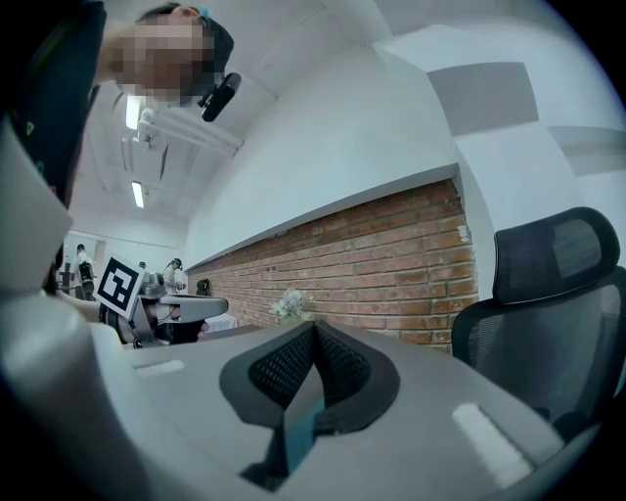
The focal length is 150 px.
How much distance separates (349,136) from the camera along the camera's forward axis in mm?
571

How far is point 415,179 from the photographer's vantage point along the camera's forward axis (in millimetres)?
430

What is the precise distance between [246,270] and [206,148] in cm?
164.4

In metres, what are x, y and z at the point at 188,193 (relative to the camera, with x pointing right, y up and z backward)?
(-2.897, 1.233, -2.643)

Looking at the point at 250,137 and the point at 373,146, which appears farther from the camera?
the point at 250,137

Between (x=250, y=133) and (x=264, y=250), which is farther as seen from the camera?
(x=250, y=133)

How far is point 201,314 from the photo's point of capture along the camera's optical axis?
0.17 metres

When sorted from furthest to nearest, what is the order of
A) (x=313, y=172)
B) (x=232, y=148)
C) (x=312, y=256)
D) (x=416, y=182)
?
1. (x=232, y=148)
2. (x=312, y=256)
3. (x=313, y=172)
4. (x=416, y=182)

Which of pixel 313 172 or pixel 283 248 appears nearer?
pixel 313 172

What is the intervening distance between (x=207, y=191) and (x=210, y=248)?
1447 mm

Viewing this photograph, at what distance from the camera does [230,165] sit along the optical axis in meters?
1.61

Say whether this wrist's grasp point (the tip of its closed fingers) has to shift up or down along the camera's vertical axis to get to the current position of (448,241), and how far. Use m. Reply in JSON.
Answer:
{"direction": "up", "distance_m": 0.075}

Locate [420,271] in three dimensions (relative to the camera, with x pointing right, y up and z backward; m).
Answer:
(0.386, -0.090, -0.475)

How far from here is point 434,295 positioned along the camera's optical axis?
431 mm

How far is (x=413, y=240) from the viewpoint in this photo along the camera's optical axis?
19.80 inches

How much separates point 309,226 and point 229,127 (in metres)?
1.98

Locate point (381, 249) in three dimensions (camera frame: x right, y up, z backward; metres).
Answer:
(0.273, -0.007, -0.575)

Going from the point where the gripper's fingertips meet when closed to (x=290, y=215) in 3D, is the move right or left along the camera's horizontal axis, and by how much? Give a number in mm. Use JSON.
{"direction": "left", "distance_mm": 123}

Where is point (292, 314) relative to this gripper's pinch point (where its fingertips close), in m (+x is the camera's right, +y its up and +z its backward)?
(-0.096, -0.255, -0.531)

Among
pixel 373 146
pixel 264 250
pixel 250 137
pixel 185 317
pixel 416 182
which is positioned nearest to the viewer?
pixel 185 317

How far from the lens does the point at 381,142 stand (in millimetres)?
480

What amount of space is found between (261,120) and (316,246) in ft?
5.25

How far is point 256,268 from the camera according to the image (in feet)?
3.63

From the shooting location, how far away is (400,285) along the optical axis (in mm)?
512

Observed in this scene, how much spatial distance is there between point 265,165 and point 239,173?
549mm

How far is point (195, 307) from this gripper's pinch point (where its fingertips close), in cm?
17.1

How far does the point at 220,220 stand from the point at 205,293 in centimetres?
113.3
